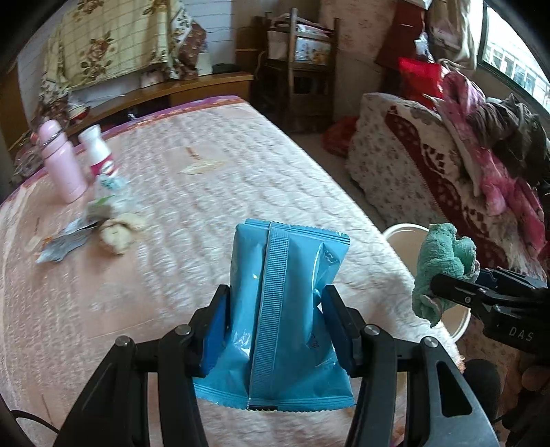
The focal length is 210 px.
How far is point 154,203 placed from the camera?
0.866 ft

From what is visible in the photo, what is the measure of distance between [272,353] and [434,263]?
5.72 inches

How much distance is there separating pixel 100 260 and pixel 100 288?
4.0 cm

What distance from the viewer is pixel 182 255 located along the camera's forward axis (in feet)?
0.71

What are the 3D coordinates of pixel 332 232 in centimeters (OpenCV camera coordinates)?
(3.5, -0.2, 12.3)

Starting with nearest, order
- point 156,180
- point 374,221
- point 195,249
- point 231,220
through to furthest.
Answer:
point 195,249
point 231,220
point 156,180
point 374,221

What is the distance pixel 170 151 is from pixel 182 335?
0.39 metres

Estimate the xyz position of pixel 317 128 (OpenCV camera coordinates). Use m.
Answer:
(0.310, -0.772, 1.356)

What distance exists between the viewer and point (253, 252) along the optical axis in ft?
0.36

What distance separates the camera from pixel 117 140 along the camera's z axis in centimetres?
40.0

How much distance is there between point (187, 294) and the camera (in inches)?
7.53

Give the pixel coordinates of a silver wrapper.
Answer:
[62,246]

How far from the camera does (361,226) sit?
0.853ft

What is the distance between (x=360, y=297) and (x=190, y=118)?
54.5 centimetres

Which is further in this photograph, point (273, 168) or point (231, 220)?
point (273, 168)

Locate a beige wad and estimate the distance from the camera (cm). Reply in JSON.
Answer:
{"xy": [119, 232], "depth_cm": 18.8}

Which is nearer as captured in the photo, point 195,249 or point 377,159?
point 195,249

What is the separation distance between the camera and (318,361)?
3.50 inches

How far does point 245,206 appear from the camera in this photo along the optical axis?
26.7cm
